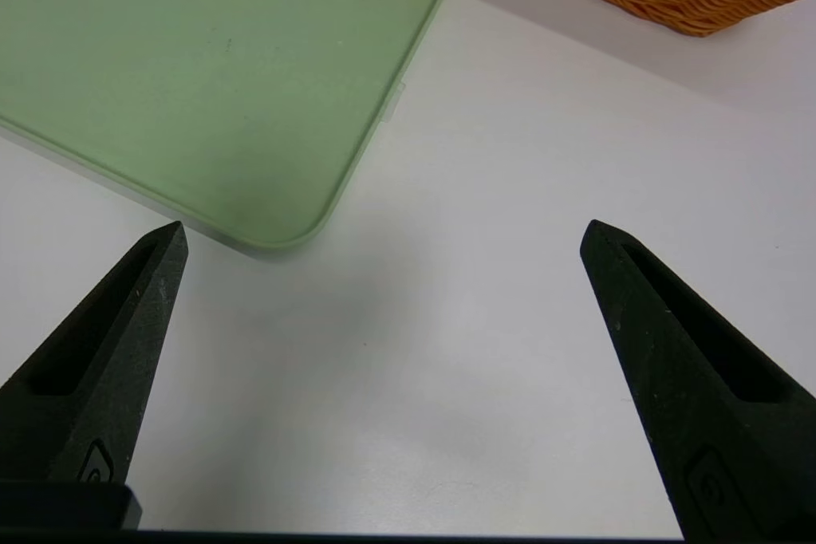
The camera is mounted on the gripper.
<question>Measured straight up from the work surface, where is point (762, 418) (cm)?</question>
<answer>21.3 cm</answer>
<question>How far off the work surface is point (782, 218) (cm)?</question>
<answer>0.0 cm</answer>
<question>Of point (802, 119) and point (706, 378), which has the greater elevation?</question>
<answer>point (706, 378)</answer>
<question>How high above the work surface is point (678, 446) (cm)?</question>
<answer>19.9 cm</answer>
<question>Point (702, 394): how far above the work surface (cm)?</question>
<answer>20.6 cm</answer>
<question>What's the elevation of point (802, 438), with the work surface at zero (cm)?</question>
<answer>21.5 cm</answer>
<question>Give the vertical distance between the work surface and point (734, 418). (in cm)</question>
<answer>21.2 cm</answer>
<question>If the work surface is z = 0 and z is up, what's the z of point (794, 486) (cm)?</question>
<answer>21.9 cm</answer>
